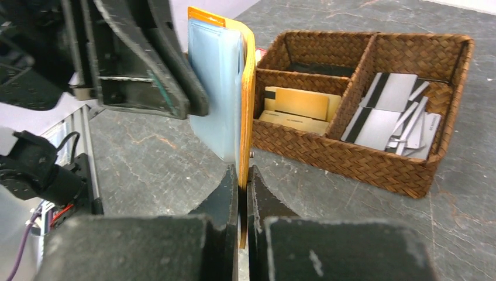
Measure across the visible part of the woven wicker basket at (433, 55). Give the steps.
Actual span ≈ 20.0 cm
Edges: (336, 173), (371, 33)
Span in the image = √((371 - 336)² + (173 - 33)²) = 144 px
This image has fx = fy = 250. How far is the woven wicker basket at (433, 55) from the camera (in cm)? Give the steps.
Distance from the camera = focal length × actual span / span in the image = 250 × 20.0 / 144 = 34.7 cm
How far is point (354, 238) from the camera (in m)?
0.032
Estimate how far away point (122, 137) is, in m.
0.553
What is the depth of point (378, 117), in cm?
33.7
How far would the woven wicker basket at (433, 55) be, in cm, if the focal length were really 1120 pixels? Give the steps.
Distance from the camera = focal length × actual span / span in the image = 1120 × 20.0 / 144 = 155.6 cm
